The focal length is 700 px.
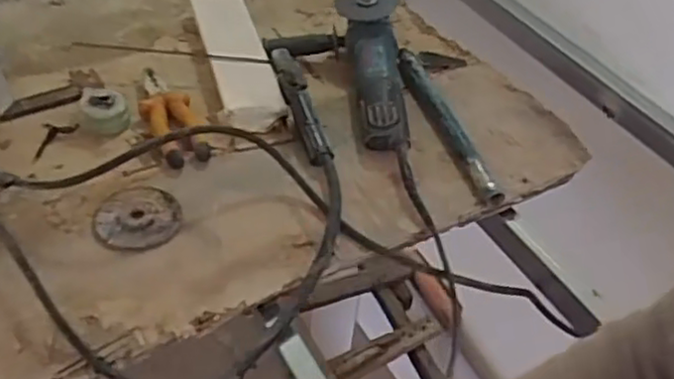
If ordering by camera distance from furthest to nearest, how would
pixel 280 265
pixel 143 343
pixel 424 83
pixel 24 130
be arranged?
pixel 424 83, pixel 24 130, pixel 280 265, pixel 143 343

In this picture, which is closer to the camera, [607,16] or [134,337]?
[134,337]

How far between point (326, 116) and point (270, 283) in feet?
0.912

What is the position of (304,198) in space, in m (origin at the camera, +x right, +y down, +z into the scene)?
(-0.038, 0.011, 0.832)

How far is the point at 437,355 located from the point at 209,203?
924 millimetres

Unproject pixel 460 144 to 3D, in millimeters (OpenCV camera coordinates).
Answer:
(157, -57, 891)

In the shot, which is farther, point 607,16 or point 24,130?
point 607,16

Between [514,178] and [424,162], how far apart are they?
0.114 meters

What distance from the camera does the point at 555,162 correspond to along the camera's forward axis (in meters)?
0.896

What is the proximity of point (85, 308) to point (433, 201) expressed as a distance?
404mm

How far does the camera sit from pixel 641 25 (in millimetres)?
1067

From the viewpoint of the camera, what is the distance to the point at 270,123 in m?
0.890

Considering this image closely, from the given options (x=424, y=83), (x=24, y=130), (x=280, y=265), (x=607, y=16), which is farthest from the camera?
(x=607, y=16)

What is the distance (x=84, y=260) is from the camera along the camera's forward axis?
0.744m

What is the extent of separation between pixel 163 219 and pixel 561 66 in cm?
69.7

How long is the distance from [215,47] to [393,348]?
0.848 metres

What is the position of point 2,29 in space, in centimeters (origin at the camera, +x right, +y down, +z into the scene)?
(-48.4, -23.2, 101.5)

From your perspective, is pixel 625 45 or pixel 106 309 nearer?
pixel 106 309

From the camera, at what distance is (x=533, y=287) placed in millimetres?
840

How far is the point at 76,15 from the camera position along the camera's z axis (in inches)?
41.05

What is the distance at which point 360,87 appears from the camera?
893 mm

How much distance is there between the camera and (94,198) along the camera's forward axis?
31.91 inches

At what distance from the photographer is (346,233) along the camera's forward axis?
81.1 cm
